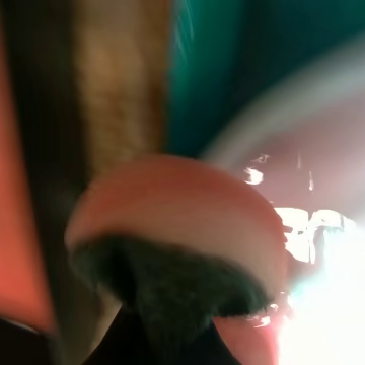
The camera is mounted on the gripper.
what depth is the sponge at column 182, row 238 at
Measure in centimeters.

Estimated at 7.1 cm.

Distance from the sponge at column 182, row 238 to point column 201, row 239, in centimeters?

About 0.4 cm apart.

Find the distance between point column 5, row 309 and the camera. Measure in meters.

It's 0.188 m away.

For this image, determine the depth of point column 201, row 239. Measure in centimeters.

Approximately 7.2 cm.

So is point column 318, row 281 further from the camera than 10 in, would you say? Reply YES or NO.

NO

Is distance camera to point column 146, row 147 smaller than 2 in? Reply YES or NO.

NO

